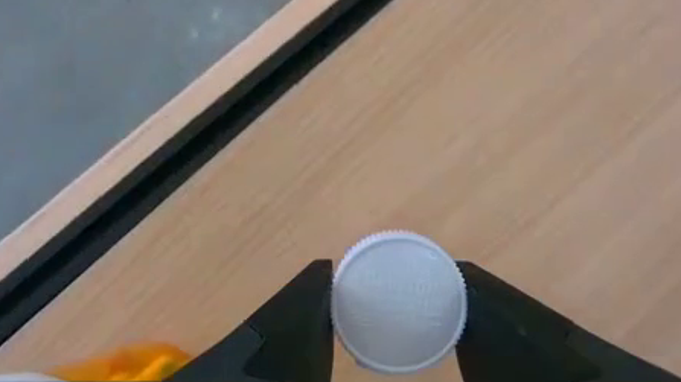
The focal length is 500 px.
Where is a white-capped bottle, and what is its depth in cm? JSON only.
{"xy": [399, 303], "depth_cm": 9.2}
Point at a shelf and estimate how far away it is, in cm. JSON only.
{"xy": [588, 146], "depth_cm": 16.2}
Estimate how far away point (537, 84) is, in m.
0.165
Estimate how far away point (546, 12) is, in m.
0.168
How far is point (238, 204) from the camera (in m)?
0.167
